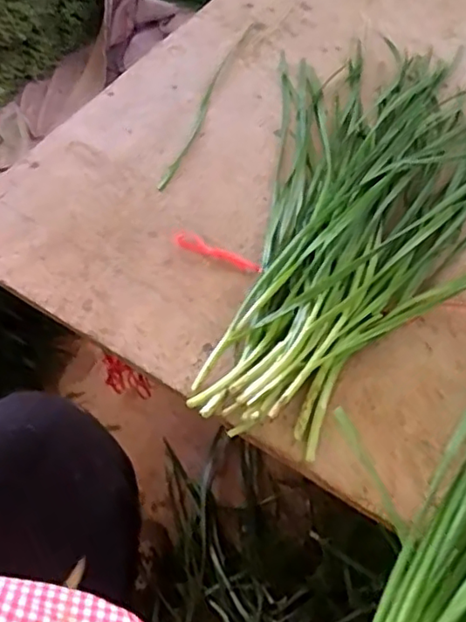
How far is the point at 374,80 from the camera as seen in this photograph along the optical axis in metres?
0.616

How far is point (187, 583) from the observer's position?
0.701m

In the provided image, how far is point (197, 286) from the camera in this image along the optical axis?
483mm

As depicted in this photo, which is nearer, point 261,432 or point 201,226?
point 261,432

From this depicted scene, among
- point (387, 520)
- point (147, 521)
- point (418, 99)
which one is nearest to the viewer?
point (387, 520)

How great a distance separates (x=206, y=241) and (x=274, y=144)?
0.134 meters

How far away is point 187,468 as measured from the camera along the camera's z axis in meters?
0.782

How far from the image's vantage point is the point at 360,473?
1.316 feet

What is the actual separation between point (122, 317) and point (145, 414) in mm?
379

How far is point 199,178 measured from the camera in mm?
540

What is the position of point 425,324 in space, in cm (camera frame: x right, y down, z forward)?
(14.1, 0.9, 45.7)

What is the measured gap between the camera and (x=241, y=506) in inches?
30.25

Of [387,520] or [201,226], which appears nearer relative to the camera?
[387,520]

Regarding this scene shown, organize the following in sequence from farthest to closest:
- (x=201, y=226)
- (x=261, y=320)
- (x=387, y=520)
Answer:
1. (x=201, y=226)
2. (x=261, y=320)
3. (x=387, y=520)

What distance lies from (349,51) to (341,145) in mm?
164

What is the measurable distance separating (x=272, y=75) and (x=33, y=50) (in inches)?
29.55

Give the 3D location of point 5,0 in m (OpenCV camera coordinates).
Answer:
(-0.414, -0.564, 1.045)

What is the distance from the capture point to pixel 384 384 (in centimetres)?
43.5

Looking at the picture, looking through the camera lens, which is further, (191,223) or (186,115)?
(186,115)

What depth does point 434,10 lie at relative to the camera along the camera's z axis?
0.680 metres

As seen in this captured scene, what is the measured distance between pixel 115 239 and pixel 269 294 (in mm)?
149

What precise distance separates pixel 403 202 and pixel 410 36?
0.262 metres

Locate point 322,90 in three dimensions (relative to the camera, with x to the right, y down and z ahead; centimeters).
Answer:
(9.0, -22.3, 60.2)
